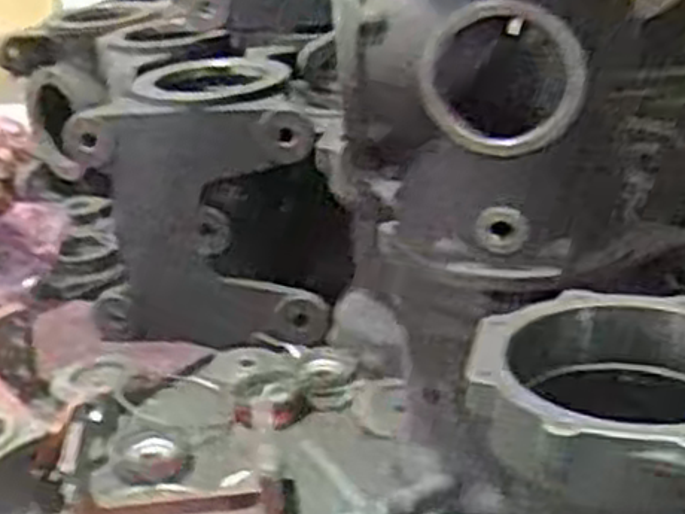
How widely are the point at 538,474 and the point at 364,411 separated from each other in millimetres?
414

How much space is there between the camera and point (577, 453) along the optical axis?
1.940 ft

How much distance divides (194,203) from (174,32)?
321 millimetres

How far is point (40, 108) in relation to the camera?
5.031 feet

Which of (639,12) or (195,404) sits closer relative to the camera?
(639,12)

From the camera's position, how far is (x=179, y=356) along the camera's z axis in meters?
1.124

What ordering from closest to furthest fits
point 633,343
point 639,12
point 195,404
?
1. point 633,343
2. point 639,12
3. point 195,404

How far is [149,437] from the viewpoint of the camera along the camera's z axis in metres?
0.969

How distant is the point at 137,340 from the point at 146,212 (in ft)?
0.446

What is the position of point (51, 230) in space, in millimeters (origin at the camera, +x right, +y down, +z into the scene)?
(-343, -31, 1265)

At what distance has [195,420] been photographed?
1.023m

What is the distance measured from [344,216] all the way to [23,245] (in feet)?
1.362

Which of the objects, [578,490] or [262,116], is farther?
[262,116]

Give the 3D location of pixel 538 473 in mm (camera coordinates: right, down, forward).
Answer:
(104, 116, 614)

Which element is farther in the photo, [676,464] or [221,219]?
[221,219]

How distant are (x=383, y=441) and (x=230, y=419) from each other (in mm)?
142

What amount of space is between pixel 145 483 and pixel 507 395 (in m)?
0.420

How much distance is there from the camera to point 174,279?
1141 mm

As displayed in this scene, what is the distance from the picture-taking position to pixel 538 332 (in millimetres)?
722

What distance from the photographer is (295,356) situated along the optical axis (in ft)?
3.544

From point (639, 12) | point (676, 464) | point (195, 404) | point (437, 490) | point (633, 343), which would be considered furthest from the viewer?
point (195, 404)

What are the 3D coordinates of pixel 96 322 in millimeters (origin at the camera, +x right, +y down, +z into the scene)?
(-268, 72, 1176)

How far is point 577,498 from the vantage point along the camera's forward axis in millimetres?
613
